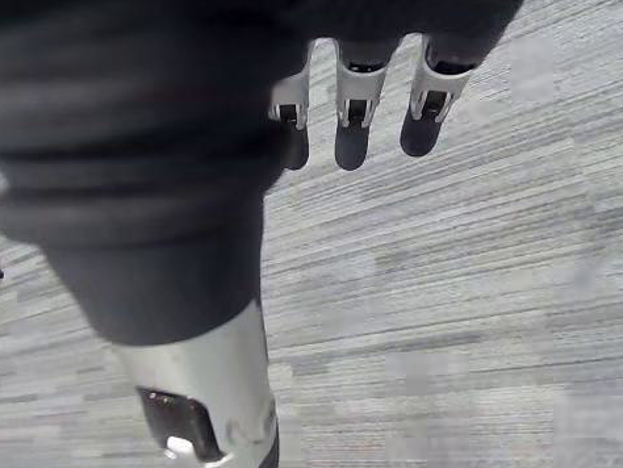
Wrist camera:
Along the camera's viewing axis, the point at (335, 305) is 63 cm out.
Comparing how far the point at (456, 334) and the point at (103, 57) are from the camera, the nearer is the point at (103, 57).
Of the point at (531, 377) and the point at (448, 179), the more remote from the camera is the point at (448, 179).
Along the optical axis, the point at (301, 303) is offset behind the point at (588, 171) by 13 cm.
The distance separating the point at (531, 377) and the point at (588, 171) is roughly 27 cm.
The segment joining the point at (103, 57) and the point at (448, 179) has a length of 59 cm.
